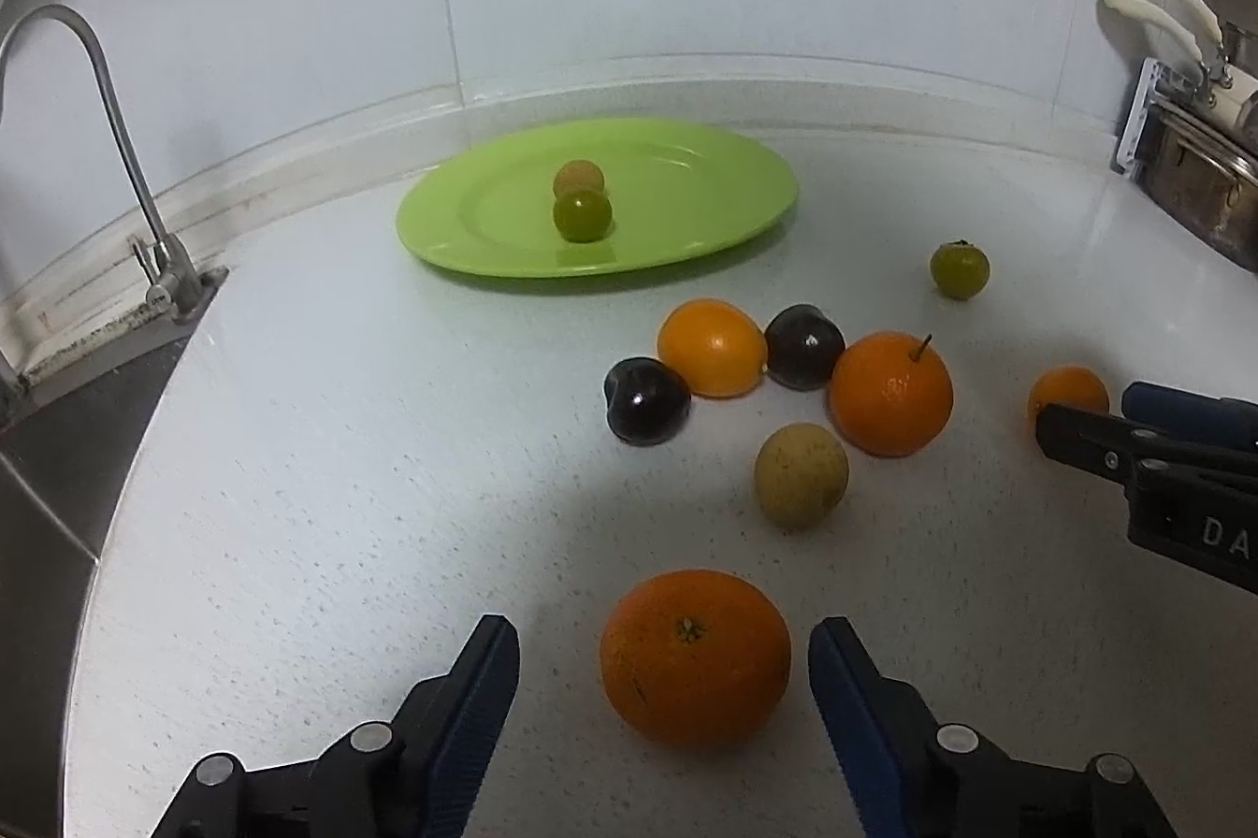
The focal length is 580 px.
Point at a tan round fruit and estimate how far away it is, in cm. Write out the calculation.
Pixel: (801, 474)
Opposite edges: (761, 514), (837, 438)
Span in pixels = sqrt((837 - 761)^2 + (514 - 438)^2) = 107 px
Physical span ≈ 3.0 cm
Depth = focal length * physical span / span in pixels = 580 * 3.0 / 107 = 16.3 cm
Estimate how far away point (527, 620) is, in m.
0.149
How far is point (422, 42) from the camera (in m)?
0.292
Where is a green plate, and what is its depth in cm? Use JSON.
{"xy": [689, 218], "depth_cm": 27.4}
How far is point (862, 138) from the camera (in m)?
0.395
